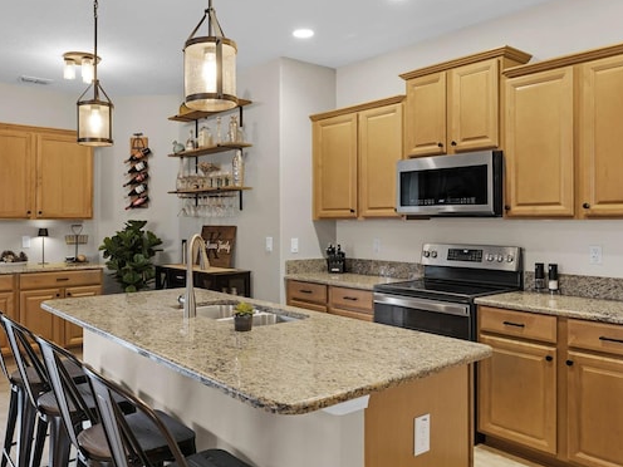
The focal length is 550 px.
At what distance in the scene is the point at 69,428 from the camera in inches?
73.0

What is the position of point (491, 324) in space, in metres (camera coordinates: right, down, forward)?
(1.05, 0.53, 3.26)

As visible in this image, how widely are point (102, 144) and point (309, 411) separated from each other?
2.05m

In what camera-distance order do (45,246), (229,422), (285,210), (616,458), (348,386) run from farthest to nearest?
(45,246) → (285,210) → (616,458) → (229,422) → (348,386)

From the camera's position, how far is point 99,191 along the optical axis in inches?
238

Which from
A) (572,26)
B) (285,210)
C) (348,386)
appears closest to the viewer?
(348,386)

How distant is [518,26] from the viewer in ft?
12.4

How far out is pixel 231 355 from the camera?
1796 mm

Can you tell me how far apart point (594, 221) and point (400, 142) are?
144 cm

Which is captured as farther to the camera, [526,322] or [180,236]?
[180,236]

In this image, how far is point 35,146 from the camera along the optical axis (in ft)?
17.7

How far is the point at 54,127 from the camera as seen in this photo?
224 inches

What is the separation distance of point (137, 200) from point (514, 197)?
411 cm

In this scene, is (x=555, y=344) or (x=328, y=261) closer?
(x=555, y=344)

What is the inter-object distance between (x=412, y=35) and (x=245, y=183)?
6.32 feet

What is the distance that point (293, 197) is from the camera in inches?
188

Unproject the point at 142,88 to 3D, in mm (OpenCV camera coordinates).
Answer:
(-1817, -1559, 5757)

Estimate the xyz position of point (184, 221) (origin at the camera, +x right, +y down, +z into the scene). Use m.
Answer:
(-1.45, -0.14, 6.10)

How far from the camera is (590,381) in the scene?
9.44 ft

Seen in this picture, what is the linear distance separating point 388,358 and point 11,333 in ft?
5.29

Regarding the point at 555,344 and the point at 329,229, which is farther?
the point at 329,229

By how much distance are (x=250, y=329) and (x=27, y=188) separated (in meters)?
4.17

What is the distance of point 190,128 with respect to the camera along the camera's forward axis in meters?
5.84
